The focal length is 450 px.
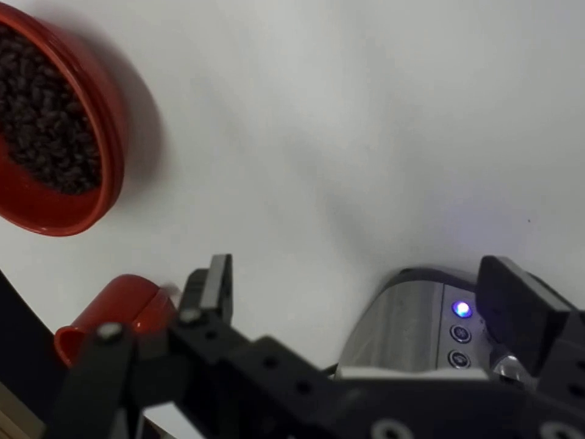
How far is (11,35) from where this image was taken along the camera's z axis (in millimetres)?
303

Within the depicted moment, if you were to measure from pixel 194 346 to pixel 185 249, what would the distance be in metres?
0.309

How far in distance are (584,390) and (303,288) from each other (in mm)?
297

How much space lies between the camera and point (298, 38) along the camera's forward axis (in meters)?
0.263

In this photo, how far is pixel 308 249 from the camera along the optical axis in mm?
353

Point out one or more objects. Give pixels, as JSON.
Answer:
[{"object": "lever", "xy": [512, 369]}]

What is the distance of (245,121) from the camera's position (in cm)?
30.7

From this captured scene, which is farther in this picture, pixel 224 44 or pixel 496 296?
pixel 224 44

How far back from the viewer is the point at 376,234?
0.324m

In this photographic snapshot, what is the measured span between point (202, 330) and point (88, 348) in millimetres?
26

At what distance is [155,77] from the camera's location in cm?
31.0

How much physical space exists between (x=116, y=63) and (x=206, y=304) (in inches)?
10.12

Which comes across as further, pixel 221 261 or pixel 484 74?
pixel 484 74

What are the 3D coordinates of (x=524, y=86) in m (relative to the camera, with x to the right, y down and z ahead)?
(0.121, -0.070, 0.240)

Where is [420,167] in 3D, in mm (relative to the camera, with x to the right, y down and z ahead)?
(80, -32, 284)

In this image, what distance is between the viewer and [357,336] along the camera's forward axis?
1.087ft

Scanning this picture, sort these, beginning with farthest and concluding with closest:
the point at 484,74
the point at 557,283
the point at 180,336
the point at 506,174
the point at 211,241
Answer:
the point at 211,241 → the point at 557,283 → the point at 506,174 → the point at 484,74 → the point at 180,336

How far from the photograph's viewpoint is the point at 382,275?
343mm
